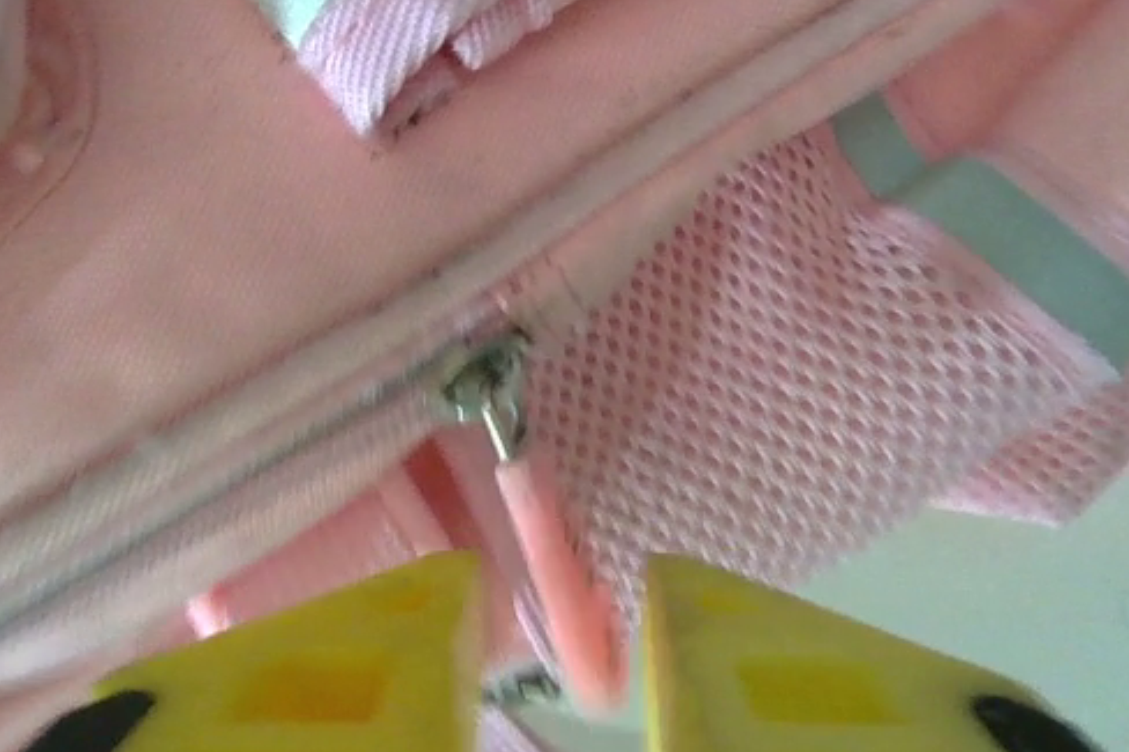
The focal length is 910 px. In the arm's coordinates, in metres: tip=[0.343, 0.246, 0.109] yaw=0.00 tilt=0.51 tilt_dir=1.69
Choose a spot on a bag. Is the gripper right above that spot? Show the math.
Bag: pixel (727, 133)
Where the gripper would land: (573, 548)
Error right in the picture ≈ 0.019 m
Error up in the picture ≈ 0.051 m
Picture right, in the arm's axes = (cos(yaw), sin(yaw)) = (cos(0.00), sin(0.00)) = (1.000, 0.000)
Picture up, in the arm's axes = (-sin(yaw), cos(yaw)) = (0.000, 1.000)
Move = error right × picture right + error up × picture up = 0.019 × (1.000, 0.000) + 0.051 × (0.000, 1.000) = (0.019, 0.051) m
Goal = tip + move = (0.343, 0.246) + (0.019, 0.051) = (0.362, 0.297) m
Length of the move = √(0.019² + 0.051²) = 0.054 m
Lined up (within 0.02 m)? 0.054 ≥ 0.02, so no
